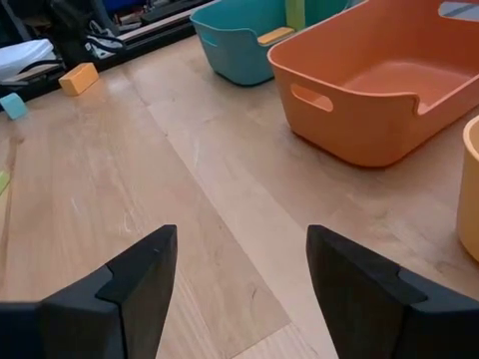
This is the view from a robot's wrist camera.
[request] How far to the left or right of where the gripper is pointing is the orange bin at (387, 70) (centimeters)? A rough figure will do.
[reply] right: 19 cm
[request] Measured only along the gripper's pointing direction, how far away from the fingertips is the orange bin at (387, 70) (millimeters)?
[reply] 298 mm
